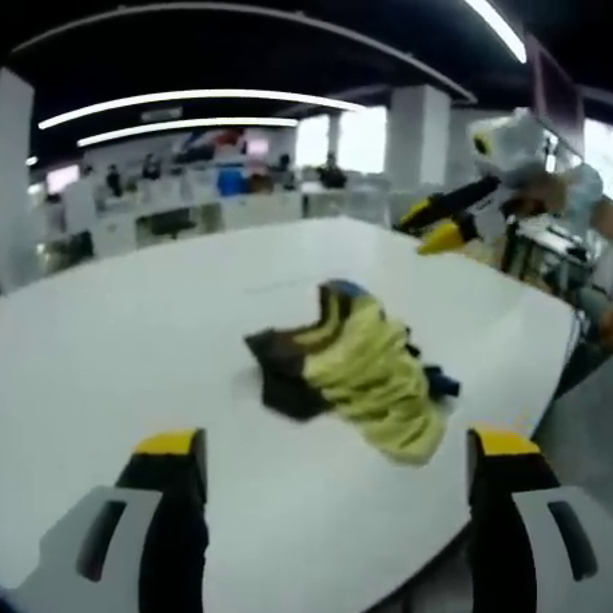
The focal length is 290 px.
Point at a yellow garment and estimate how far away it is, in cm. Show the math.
Location: (366, 374)
Edge pixels: (352, 419), (413, 358)
Size in pixels = √((413 - 352)² + (419 - 358)²) = 86 px
Actual size ≈ 10.4 cm
Distance = focal length · actual size / size in pixels = 290 · 10.4 / 86 = 35.1 cm
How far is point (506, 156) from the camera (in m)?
0.218
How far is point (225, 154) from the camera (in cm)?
496.2
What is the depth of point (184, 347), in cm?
41.8
